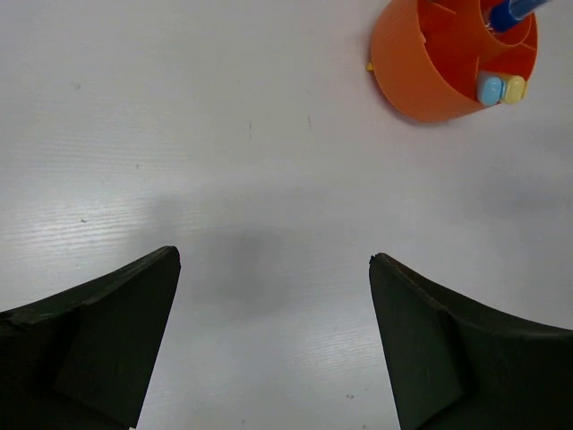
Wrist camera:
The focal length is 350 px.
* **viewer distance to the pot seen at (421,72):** 31.9 centimetres
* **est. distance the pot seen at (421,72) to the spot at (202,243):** 25.6 centimetres
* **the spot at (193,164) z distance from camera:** 32.9 centimetres
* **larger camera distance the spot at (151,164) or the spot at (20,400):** the spot at (151,164)
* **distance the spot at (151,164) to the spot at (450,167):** 34.3 centimetres
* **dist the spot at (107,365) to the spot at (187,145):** 26.1 centimetres
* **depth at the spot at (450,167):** 43.0 centimetres
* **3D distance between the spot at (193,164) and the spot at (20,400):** 27.9 centimetres
